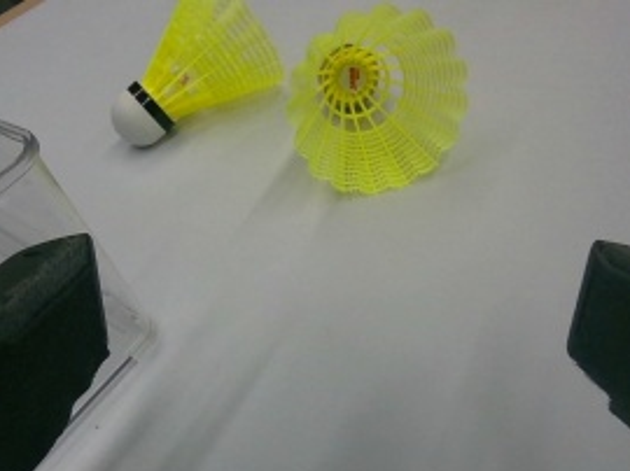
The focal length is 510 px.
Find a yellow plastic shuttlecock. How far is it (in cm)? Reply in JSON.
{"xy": [379, 80], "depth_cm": 21.2}
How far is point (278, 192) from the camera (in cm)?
21.1
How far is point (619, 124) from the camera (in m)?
0.198
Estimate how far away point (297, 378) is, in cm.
15.4
